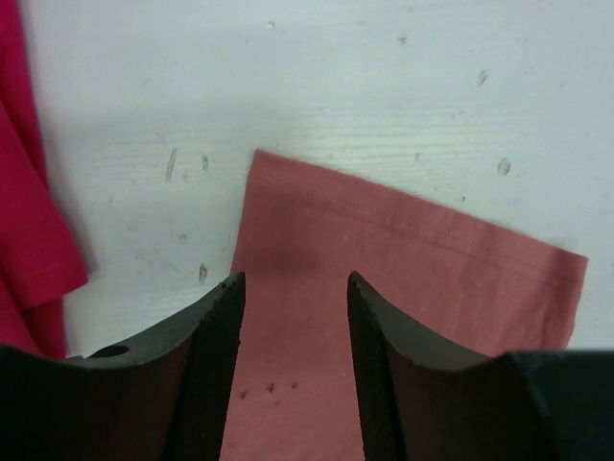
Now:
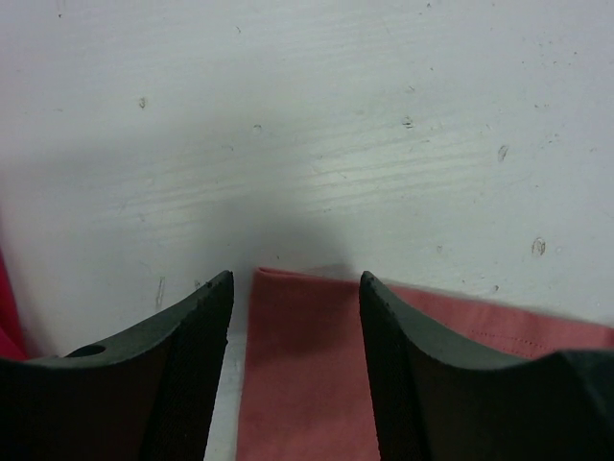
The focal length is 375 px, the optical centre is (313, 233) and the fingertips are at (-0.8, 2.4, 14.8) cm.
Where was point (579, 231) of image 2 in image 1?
[542, 159]
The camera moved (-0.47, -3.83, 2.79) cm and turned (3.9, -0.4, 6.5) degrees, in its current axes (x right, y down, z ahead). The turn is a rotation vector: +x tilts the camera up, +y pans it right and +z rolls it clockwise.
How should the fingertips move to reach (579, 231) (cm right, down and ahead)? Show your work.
In image 1: (542, 159)
Lens distortion: small
Without the rotation = (542, 159) rotated by (-3.9, 0.4, -6.5) degrees = (534, 160)
Parallax in y = 160 − 231 = -71 px
Pixels from centre = 160 − 233 = -73 px
Depth = (focal length × move down − pixels from centre × move ahead) / parallax = (375 × (-3.83) − (-73) × 2.79) / (-71) = (-1436.25 − (-203.67)) / (-71) = -1232.58 / (-71) = 17.4 cm
Right of the camera ≈ 12.5 cm
Down from the camera ≈ -0.1 cm
From the fingertips = (right, down, depth) − fingertips = (12.5, -0.1, 17.4) − (-0.8, 2.4, 14.8) = (13.3, -2.5, 2.6) cm
Would the fingertips close on that exact spot? no
